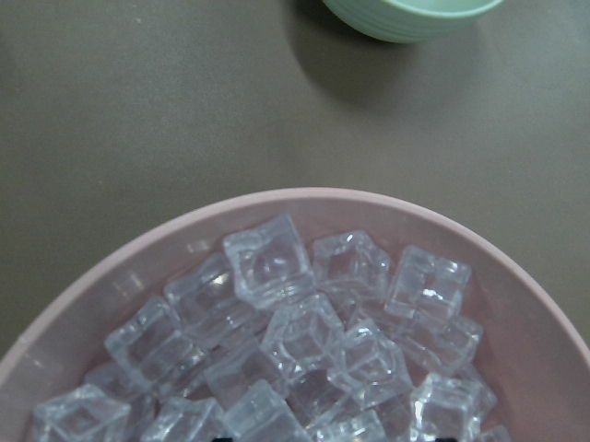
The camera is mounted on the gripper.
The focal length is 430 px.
(1) How much further from the lens than the pink bowl located at (304, 195) is the point at (3, 137)? [cm]
Solution: 6.9
(2) What depth does the camera see the point at (41, 184) at? [cm]
Solution: 20.7
(3) I need to know which is nearer the camera, the point at (466, 269) or the point at (73, 188).
Solution: point at (466, 269)
(4) For this photo, is the point at (232, 191) or the point at (113, 376) closer to the camera?
Solution: point at (113, 376)
(5) What's the spatial distance between the pink bowl located at (304, 195) and the point at (384, 394)? [cm]
Solution: 7.7
